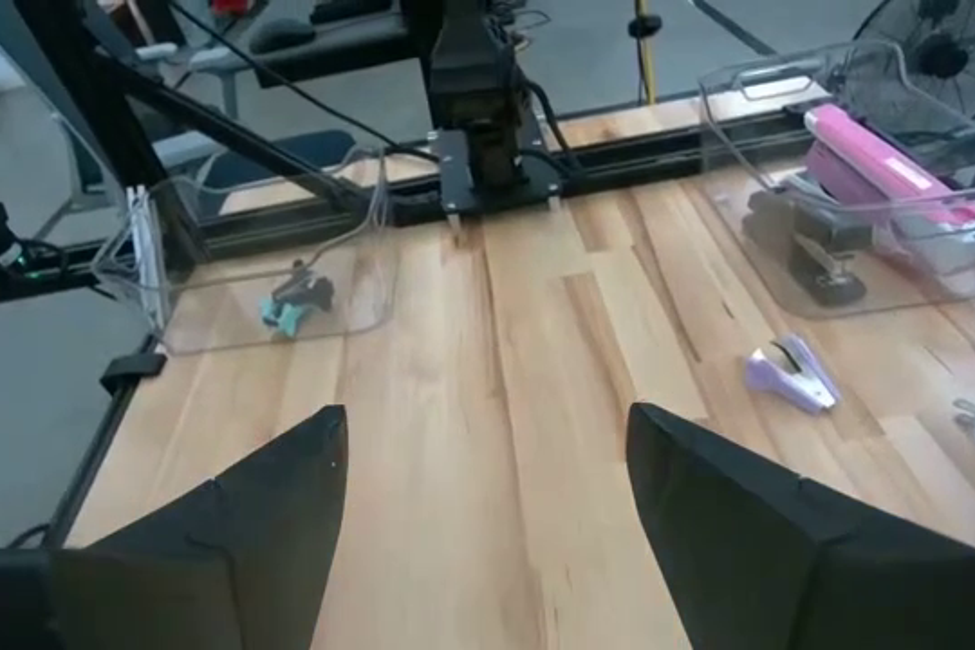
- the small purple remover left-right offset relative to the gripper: 23.4 cm right
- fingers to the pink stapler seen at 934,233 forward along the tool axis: 30.0 cm
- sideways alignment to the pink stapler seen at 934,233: 32.9 cm right
